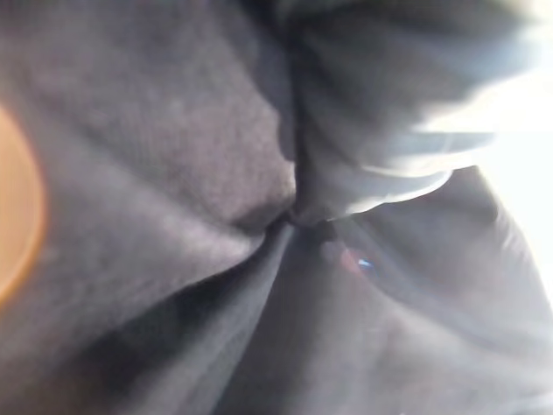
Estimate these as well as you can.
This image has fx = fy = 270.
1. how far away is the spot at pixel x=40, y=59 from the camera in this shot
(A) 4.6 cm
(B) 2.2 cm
(A) 4.6 cm
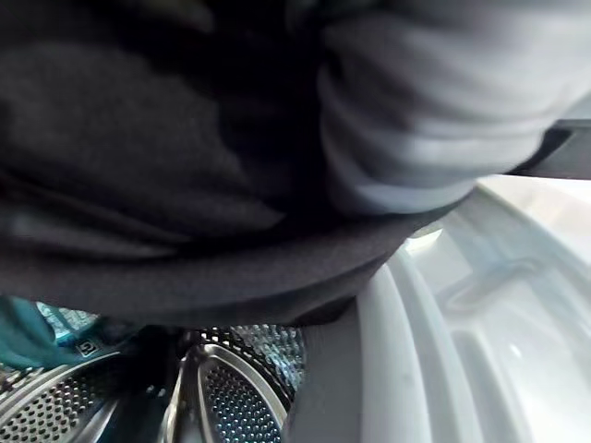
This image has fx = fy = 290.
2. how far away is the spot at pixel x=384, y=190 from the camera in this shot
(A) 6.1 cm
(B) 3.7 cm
(A) 6.1 cm
